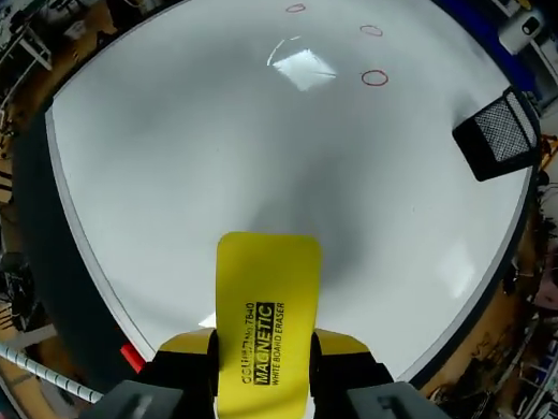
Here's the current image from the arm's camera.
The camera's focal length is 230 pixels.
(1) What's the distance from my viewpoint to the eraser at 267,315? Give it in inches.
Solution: 3.4 in
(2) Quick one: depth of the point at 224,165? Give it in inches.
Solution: 7.1 in
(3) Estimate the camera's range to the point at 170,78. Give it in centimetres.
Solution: 19.4 cm
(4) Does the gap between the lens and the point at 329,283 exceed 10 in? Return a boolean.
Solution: false
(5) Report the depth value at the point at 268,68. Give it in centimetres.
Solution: 20.0 cm
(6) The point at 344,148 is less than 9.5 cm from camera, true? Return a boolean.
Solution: false
